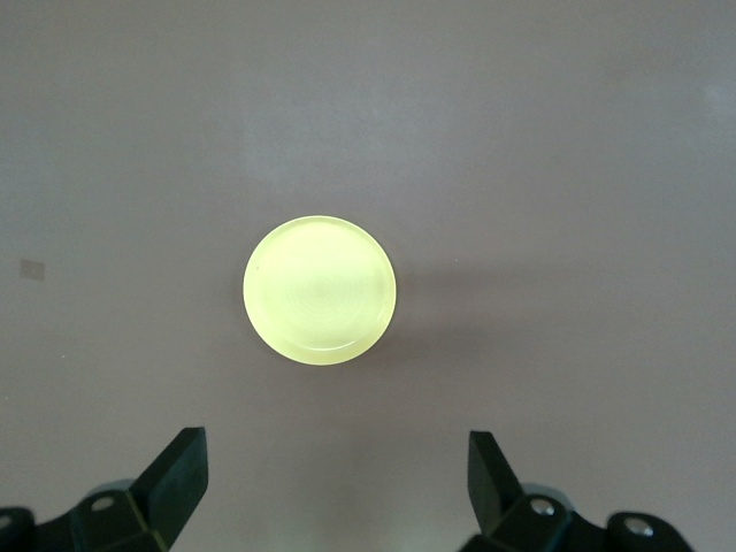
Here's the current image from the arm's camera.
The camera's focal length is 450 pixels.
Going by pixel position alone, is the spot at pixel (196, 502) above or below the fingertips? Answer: below
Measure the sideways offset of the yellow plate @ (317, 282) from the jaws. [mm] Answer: 51 to the left
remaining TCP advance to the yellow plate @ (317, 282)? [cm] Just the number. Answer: 39.4
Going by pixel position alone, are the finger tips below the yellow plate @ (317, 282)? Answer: yes
